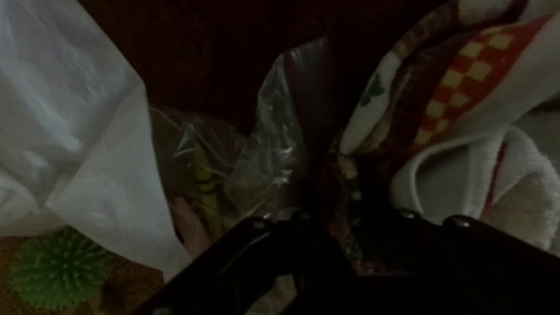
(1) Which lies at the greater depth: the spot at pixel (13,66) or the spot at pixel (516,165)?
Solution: the spot at pixel (516,165)
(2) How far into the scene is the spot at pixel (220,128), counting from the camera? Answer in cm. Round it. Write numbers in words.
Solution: fifteen centimetres
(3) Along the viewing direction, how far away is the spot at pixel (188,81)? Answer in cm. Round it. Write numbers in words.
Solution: fifteen centimetres
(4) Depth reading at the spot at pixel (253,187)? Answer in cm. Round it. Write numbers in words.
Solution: fourteen centimetres
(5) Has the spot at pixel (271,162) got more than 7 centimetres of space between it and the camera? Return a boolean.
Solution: true
